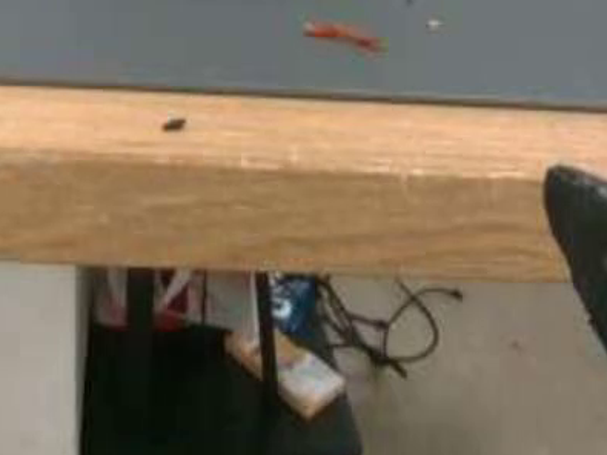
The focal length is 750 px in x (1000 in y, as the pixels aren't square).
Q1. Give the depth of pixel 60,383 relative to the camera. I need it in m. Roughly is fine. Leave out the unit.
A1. 0.97

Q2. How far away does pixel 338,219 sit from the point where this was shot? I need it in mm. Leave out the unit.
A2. 174

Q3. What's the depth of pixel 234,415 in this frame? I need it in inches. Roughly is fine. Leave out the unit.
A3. 48

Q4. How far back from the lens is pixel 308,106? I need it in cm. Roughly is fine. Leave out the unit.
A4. 19

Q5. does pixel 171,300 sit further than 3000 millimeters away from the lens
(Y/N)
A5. N

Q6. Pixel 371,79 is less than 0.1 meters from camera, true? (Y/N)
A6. N

